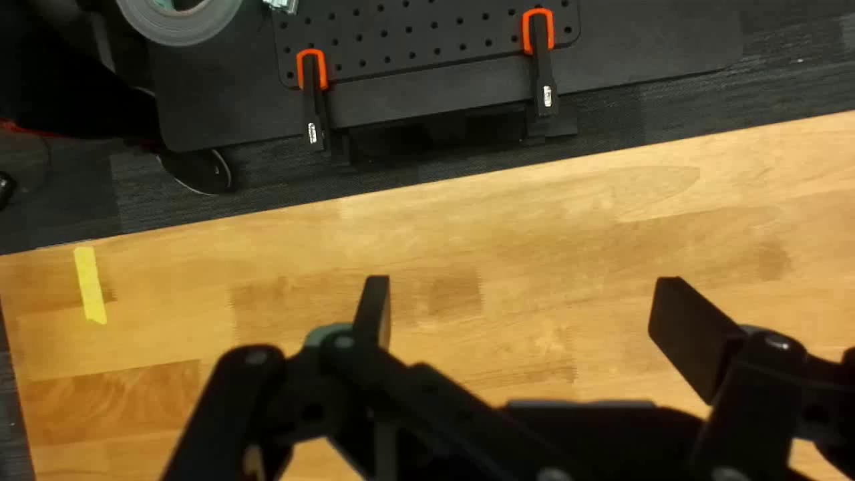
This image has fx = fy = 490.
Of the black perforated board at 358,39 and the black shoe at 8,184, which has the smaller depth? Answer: black perforated board
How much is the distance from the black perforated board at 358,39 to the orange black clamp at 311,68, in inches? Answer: 2.3
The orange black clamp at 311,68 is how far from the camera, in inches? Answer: 20.5
